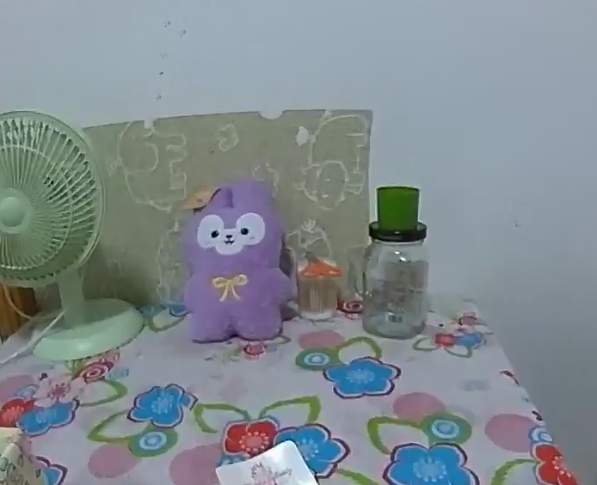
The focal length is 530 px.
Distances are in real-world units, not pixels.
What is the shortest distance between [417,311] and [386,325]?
0.141 feet

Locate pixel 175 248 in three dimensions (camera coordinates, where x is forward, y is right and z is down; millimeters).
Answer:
(799, -187, 4)

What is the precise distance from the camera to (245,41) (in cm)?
71.6

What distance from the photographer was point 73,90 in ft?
2.434

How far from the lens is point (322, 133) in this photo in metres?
0.744

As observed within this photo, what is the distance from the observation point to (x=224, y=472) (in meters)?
0.328

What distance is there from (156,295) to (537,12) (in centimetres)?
71.7

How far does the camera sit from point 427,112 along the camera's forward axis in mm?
724

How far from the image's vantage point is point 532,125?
0.714m

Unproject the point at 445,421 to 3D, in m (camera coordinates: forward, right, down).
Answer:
(0.475, 0.140, 0.171)

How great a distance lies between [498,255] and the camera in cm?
76.8

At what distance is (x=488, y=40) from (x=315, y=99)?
25.9cm

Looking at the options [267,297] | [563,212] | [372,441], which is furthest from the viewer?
[563,212]

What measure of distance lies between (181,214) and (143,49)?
25.8cm

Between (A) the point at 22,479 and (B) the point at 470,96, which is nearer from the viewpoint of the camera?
(A) the point at 22,479

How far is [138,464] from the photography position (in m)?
0.434

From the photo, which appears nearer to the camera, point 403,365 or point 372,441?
point 372,441

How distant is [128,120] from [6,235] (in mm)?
269

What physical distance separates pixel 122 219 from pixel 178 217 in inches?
3.60

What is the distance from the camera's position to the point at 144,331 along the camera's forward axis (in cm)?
72.5

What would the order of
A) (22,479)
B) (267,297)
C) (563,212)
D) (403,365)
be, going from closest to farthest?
1. (22,479)
2. (403,365)
3. (267,297)
4. (563,212)

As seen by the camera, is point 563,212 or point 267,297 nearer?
point 267,297

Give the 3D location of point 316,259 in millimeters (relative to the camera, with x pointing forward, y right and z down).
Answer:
(727, 24, 23)
